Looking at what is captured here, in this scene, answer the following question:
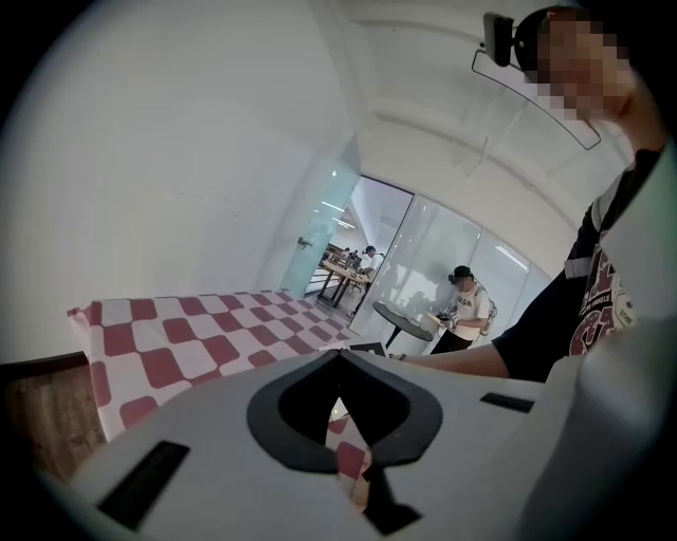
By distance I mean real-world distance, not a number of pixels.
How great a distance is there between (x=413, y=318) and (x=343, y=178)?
220.7 centimetres

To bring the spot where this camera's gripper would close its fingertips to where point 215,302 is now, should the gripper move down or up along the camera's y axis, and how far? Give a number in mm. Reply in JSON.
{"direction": "down", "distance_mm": 54}

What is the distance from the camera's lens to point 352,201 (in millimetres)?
2575

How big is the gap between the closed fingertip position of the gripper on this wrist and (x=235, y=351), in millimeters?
353

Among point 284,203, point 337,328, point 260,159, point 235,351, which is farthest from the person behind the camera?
point 284,203

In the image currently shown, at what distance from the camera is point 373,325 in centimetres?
233.4

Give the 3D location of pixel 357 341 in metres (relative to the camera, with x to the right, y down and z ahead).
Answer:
(0.023, 0.086, 0.179)

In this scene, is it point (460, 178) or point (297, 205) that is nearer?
point (297, 205)

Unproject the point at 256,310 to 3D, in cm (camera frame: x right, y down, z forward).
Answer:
(-29.2, 14.7, 52.8)

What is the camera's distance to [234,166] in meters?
0.765

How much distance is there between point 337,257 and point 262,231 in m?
2.084

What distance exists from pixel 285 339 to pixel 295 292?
6.089 ft

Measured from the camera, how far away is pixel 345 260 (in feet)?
10.431

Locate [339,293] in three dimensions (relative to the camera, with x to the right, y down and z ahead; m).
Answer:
(0.030, 0.546, 3.616)

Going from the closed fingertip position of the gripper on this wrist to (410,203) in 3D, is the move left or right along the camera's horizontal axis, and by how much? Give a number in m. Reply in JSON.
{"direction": "right", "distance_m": 1.089}

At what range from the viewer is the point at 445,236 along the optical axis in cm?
203.7

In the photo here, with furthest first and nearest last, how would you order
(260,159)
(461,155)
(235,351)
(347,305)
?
1. (347,305)
2. (461,155)
3. (260,159)
4. (235,351)

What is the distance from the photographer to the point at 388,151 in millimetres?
2142

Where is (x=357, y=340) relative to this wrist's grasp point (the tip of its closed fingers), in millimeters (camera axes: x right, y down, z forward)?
(15, 32, 70)

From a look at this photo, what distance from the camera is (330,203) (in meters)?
1.976

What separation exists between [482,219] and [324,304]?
3.247 metres

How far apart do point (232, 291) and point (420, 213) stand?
2533 mm

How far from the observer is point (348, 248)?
304.5 cm

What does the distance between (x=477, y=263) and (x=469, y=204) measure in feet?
2.898

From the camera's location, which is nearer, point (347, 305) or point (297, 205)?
point (297, 205)

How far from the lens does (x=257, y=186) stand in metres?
0.994

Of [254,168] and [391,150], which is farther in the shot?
[391,150]
